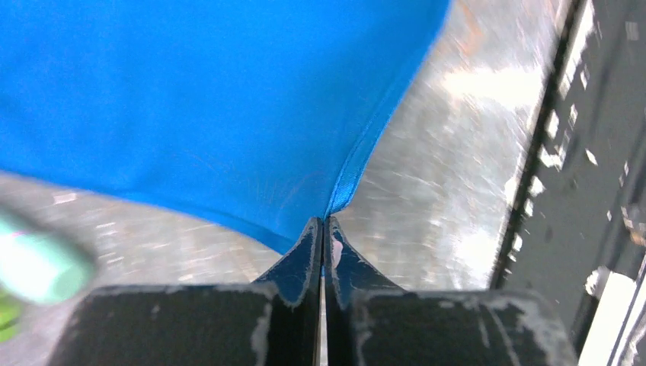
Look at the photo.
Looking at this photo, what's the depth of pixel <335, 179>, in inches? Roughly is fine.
8 inches

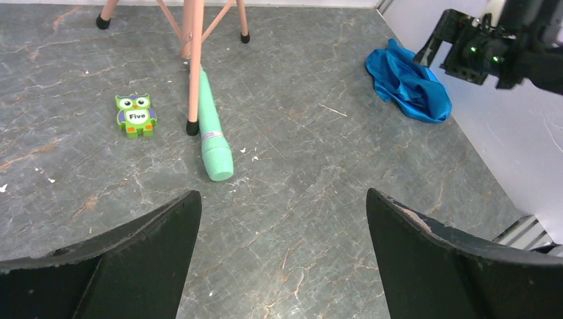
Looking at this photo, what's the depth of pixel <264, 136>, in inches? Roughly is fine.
21 inches

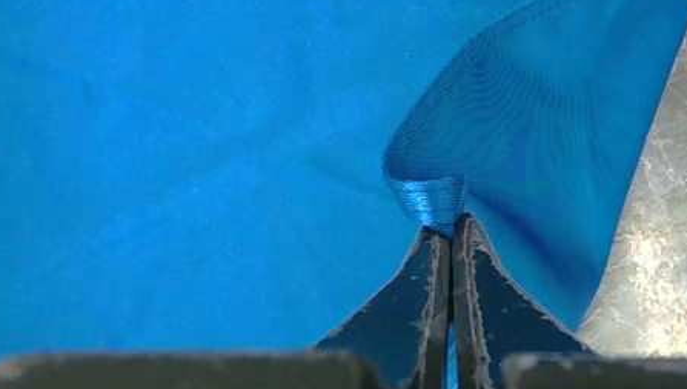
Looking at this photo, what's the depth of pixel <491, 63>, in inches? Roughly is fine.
11 inches

